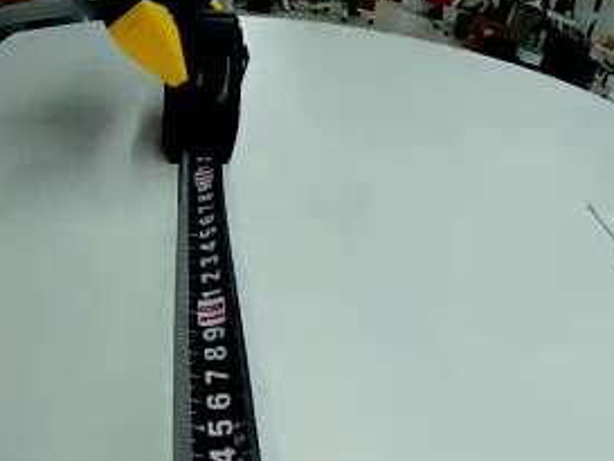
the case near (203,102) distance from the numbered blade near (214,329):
14.7 centimeters
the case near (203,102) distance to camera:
26.0 centimeters
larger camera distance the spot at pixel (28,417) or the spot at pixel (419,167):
The spot at pixel (419,167)
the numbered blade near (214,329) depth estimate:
16.4 centimeters
